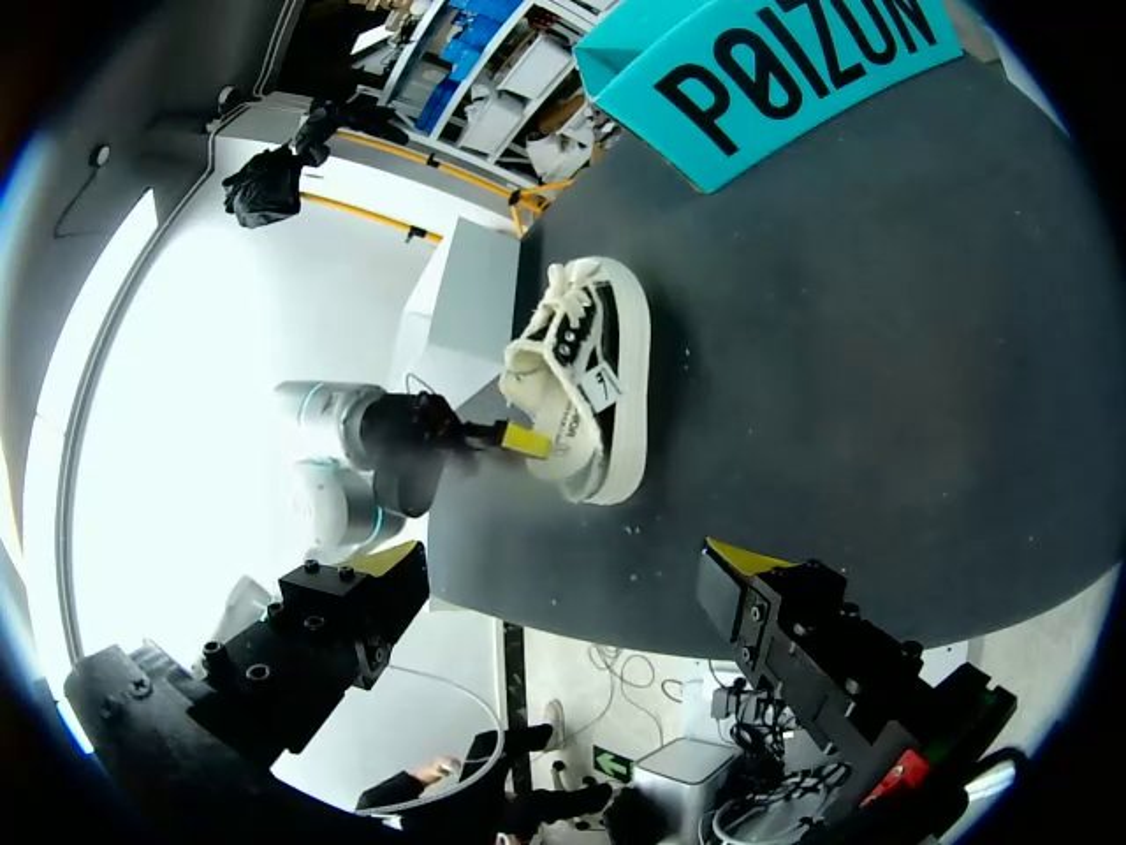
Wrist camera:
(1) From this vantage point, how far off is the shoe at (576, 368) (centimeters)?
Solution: 30.9 centimeters from the camera.
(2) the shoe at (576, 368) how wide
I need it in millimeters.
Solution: It measures about 135 millimeters.
